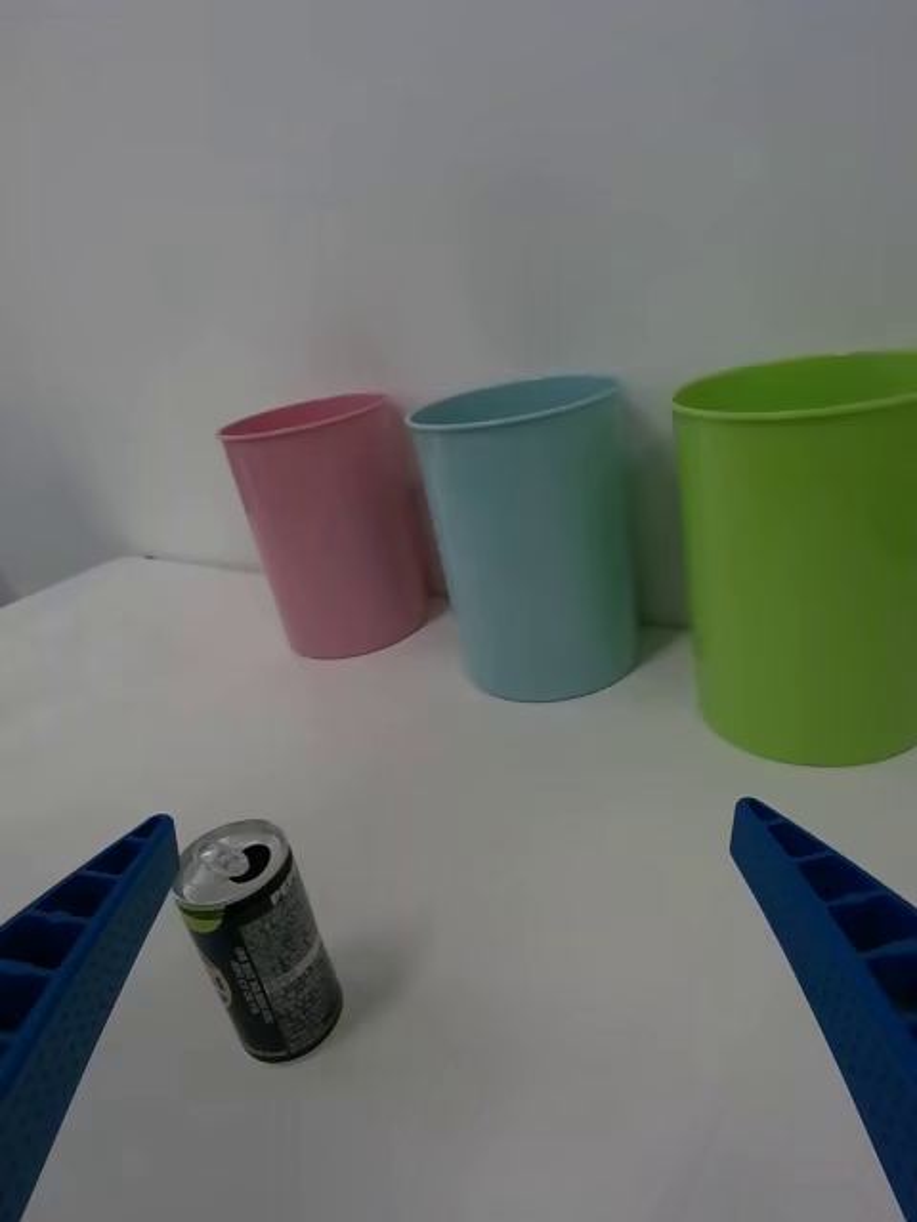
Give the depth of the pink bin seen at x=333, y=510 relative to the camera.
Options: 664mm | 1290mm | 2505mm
664mm
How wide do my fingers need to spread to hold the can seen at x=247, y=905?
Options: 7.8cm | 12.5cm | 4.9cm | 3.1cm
4.9cm
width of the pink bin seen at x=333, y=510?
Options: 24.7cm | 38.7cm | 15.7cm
15.7cm
